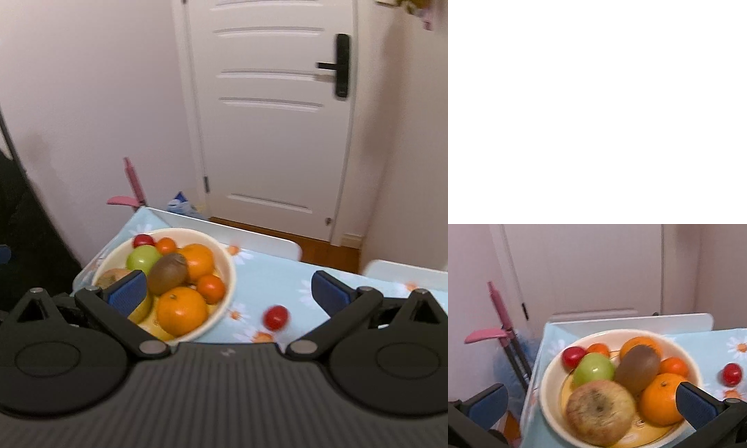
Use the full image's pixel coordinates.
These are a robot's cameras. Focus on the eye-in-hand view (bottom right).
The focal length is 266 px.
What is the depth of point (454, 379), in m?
0.86
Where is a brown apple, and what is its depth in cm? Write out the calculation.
Location: (600, 412)
Opposite edges: (572, 392), (627, 432)
Apparent size = sqrt((627 - 572)^2 + (432 - 392)^2) = 68 px
True size ≈ 7.1 cm
Depth = focal length * true size / apparent size = 266 * 7.1 / 68 = 27.8 cm
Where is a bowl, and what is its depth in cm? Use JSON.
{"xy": [628, 441], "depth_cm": 28.3}
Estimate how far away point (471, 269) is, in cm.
102.3
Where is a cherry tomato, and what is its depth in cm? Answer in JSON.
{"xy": [731, 374], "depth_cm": 32.2}
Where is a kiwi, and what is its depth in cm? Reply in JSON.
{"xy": [637, 368], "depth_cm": 29.1}
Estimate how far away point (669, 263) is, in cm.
128.1
